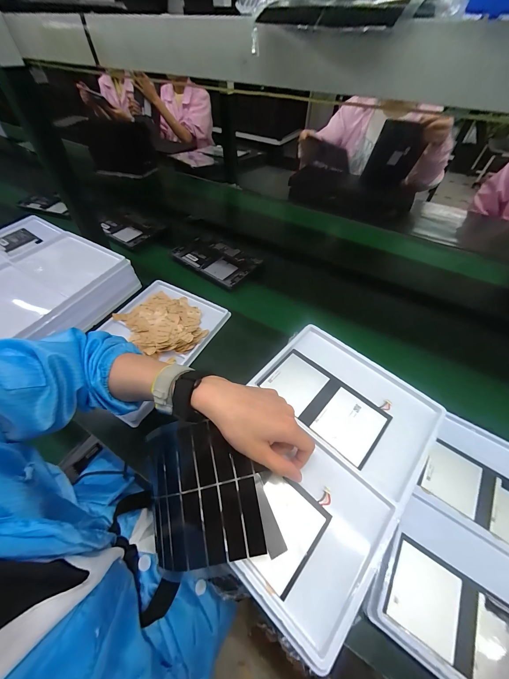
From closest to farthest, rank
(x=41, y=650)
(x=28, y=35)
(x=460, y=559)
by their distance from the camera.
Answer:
(x=41, y=650) < (x=460, y=559) < (x=28, y=35)

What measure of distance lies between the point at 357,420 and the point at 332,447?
54 mm

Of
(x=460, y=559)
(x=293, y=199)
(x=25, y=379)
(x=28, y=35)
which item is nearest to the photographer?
(x=25, y=379)

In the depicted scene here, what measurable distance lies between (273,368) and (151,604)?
37.5cm

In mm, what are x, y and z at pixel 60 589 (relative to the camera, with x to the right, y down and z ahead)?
(-147, 189, 188)

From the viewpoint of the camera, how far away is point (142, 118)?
1557mm

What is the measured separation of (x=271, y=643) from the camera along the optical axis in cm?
68.2

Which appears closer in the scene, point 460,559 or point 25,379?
point 25,379

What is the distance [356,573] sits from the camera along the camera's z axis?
260 mm

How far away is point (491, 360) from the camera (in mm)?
608

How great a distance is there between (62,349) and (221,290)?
433 mm

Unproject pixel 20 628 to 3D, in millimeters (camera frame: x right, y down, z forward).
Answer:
(-150, 185, 159)

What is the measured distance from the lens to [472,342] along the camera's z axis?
64.8 cm

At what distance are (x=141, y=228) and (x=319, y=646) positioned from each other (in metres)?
1.039

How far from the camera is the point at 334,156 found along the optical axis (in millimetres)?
1095

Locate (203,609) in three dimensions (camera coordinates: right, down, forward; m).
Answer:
(-0.085, 0.451, 0.415)

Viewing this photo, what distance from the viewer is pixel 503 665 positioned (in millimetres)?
284

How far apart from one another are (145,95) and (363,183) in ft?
4.930

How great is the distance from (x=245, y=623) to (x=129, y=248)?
114.2cm

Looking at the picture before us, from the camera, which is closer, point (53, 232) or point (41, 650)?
point (41, 650)

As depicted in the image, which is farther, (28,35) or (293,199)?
(293,199)

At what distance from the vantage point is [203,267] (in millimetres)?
720

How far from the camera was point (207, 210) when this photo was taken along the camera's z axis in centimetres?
115.9
